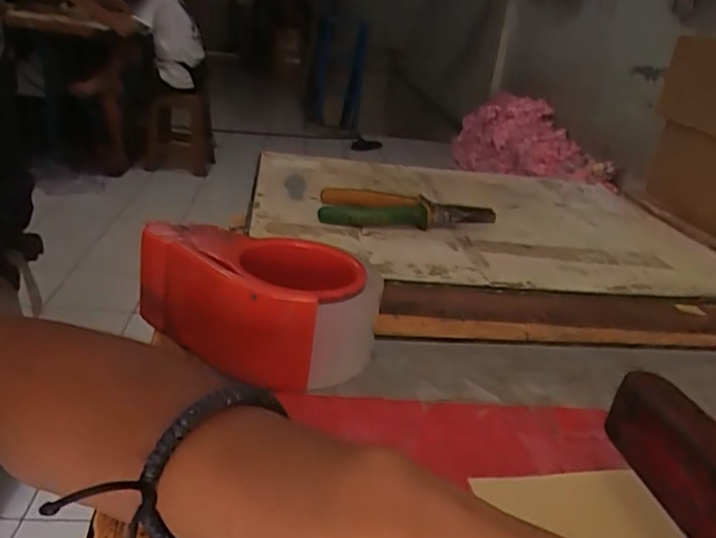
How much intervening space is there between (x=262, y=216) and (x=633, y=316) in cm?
34.2

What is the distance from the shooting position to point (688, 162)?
31.47 inches

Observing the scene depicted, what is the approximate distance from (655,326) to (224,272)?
34.8 cm

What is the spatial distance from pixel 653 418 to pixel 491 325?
190mm

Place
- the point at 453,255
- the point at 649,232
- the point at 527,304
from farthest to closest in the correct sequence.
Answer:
the point at 649,232 > the point at 453,255 > the point at 527,304

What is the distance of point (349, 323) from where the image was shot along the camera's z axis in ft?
1.132

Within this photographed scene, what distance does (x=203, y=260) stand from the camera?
0.324 m

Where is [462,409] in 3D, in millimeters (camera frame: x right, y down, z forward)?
(59, 79, 332)

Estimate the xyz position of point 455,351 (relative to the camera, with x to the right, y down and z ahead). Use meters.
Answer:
(0.064, 0.054, 0.387)

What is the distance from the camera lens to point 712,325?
1.590 ft

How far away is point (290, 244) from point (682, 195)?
663mm

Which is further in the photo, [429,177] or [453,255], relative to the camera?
[429,177]

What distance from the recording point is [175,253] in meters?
0.335

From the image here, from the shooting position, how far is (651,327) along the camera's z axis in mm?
473

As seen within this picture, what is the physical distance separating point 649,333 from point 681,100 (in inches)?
28.00

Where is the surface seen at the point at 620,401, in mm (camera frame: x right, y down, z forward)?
(119, 60, 268)

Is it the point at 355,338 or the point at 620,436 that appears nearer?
the point at 620,436

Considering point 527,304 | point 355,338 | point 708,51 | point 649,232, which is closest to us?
point 355,338

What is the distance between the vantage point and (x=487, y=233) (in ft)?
1.981

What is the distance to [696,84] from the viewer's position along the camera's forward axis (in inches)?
38.24

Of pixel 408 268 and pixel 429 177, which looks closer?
pixel 408 268

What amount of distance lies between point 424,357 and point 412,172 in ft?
1.480

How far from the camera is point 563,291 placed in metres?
0.497
